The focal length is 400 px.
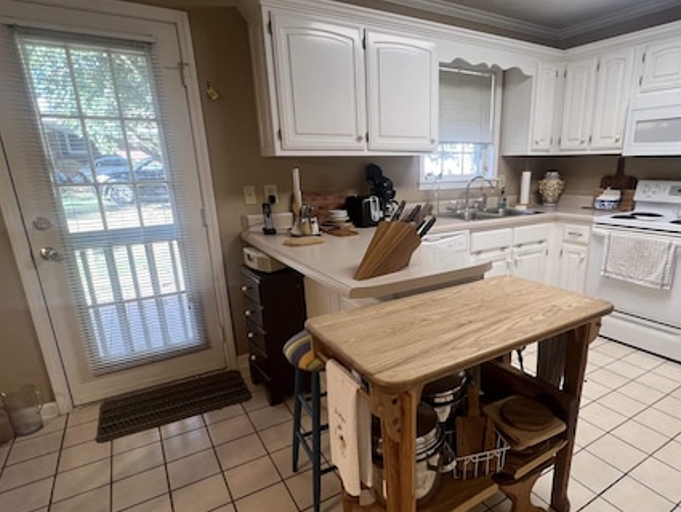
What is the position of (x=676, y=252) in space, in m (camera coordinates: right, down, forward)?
(2.22, -0.03, 2.33)

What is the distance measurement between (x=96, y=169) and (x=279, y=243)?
1.04 metres

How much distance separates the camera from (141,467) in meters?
2.03

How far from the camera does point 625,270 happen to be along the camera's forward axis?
2612 mm

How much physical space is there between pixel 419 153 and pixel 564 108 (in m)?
1.61

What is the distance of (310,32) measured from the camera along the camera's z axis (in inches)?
97.9

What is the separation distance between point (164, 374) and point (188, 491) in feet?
3.52

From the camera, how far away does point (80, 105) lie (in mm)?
2417

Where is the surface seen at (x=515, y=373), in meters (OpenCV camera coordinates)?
(0.72, 0.48, 1.52)

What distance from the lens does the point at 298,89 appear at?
2.51m

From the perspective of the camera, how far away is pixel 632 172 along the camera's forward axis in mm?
3133

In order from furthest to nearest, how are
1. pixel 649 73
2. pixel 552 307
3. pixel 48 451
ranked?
pixel 649 73 > pixel 48 451 > pixel 552 307

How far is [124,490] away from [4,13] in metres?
2.25

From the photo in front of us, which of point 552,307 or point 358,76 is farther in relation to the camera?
point 358,76

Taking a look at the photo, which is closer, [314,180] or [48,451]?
[48,451]

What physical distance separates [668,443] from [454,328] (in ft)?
5.17

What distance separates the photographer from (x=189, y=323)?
279 centimetres

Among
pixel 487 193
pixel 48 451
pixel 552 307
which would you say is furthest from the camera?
pixel 487 193

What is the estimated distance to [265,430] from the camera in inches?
86.2

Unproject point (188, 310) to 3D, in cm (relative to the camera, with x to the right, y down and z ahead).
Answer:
(-93, 36, 278)

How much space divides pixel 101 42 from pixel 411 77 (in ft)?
5.69

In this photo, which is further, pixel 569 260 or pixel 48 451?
pixel 569 260

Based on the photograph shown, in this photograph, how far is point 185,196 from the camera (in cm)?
266
